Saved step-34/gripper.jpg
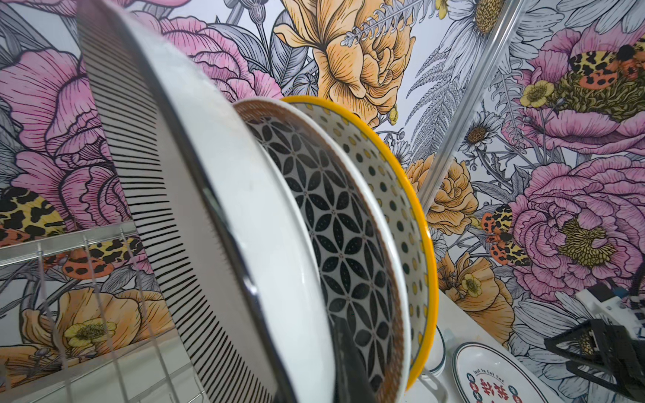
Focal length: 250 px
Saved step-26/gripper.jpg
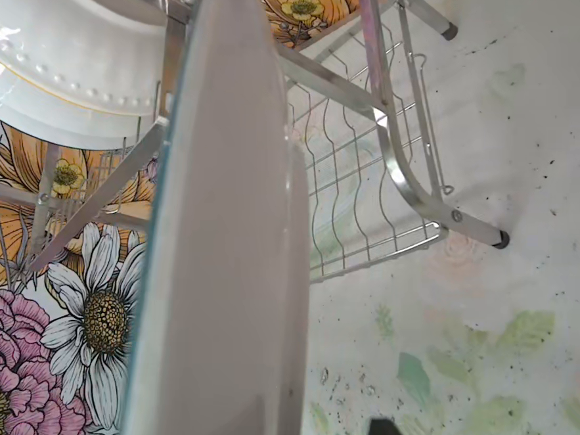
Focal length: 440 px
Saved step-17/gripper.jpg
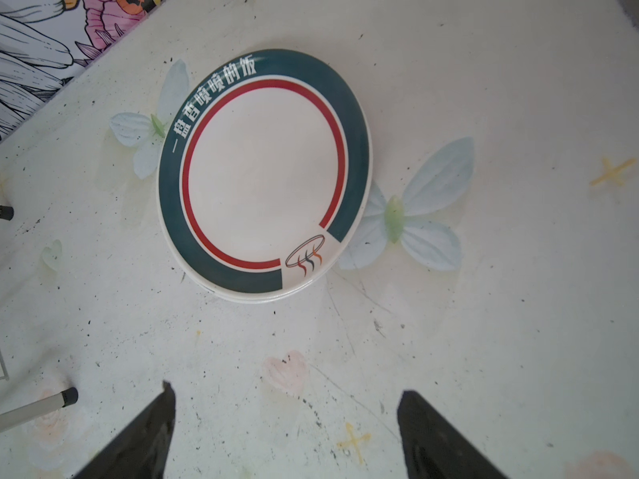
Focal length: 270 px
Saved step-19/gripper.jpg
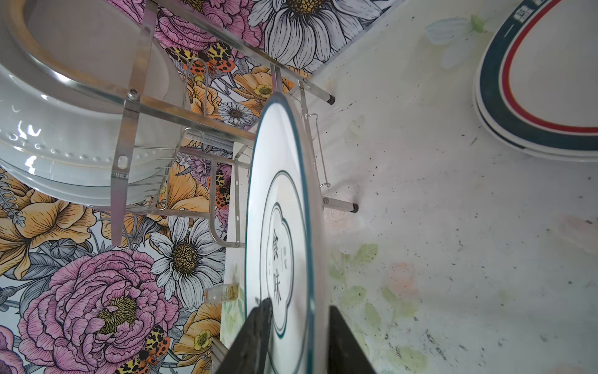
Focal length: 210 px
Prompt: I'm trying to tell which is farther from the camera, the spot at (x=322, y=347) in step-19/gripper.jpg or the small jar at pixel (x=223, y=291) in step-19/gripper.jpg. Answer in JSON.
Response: {"estimate": "small jar at pixel (x=223, y=291) in step-19/gripper.jpg"}

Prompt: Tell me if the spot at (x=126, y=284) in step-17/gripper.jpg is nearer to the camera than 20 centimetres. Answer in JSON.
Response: {"estimate": false}

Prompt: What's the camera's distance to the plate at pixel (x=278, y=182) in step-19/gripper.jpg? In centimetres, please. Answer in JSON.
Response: {"estimate_cm": 12.9}

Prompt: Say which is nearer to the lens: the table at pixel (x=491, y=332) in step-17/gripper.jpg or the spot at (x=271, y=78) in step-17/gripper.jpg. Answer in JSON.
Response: {"estimate": "table at pixel (x=491, y=332) in step-17/gripper.jpg"}

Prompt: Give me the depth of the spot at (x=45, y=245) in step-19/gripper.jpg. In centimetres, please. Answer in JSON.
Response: {"estimate_cm": 56.3}

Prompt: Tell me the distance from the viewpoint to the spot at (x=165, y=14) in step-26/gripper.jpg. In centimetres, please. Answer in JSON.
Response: {"estimate_cm": 23.9}

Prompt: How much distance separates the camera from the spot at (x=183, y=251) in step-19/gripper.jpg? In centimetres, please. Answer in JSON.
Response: {"estimate_cm": 76.8}

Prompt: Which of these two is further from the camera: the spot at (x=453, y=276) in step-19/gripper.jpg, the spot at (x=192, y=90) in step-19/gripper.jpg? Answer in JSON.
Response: {"estimate": "spot at (x=192, y=90) in step-19/gripper.jpg"}

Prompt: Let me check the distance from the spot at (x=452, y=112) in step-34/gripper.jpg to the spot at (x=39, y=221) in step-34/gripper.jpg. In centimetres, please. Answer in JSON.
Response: {"estimate_cm": 86.8}

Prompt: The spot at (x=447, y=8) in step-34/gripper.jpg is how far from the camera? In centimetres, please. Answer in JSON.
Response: {"estimate_cm": 51.3}

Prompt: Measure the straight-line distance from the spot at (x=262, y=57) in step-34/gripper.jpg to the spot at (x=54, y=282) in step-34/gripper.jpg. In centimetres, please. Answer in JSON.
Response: {"estimate_cm": 40.3}

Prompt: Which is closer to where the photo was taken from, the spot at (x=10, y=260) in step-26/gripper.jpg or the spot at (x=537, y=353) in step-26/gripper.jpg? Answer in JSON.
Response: {"estimate": "spot at (x=537, y=353) in step-26/gripper.jpg"}

